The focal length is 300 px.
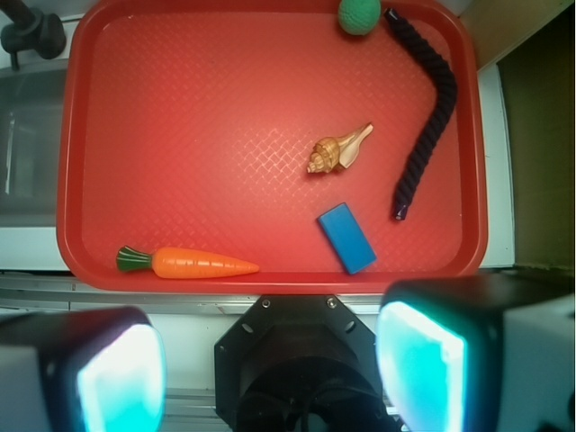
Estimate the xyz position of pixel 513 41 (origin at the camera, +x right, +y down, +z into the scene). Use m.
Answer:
(0.218, -0.162, 0.241)

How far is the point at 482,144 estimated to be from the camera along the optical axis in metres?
0.288

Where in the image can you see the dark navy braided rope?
[444, 108]

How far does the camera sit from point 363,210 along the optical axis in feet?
0.952

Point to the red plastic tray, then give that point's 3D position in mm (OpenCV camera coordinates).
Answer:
(181,108), at (-92, -111, 291)

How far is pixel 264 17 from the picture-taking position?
0.982 ft

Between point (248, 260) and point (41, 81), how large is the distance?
29.2 centimetres

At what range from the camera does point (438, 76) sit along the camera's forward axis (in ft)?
0.957

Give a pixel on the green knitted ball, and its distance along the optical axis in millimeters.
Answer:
(359, 15), 270 millimeters

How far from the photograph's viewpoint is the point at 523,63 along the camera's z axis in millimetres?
272

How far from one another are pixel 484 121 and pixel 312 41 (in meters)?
0.201

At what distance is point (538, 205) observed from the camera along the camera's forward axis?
0.271 m

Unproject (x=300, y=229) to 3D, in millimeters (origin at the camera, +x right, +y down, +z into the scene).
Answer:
(26, 8, 288)

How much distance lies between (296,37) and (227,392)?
0.350 m

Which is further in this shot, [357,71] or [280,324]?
[357,71]

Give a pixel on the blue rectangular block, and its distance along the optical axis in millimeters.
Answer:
(346, 238), 278 millimeters

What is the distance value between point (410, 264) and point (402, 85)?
0.184 m

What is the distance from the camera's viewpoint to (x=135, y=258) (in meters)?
0.270

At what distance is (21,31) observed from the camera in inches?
10.52
